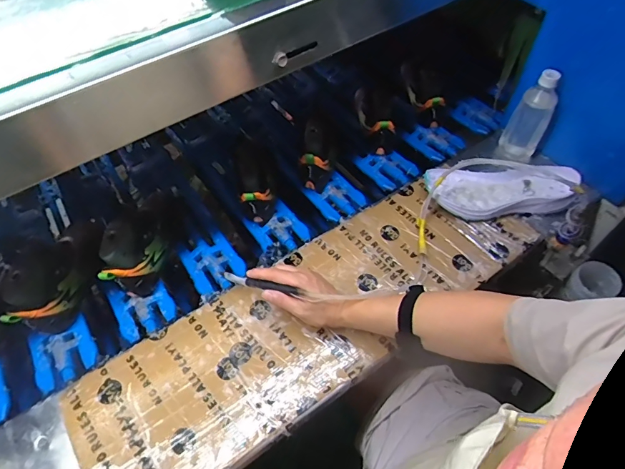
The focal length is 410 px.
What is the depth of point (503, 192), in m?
0.724
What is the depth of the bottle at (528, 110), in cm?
77.1
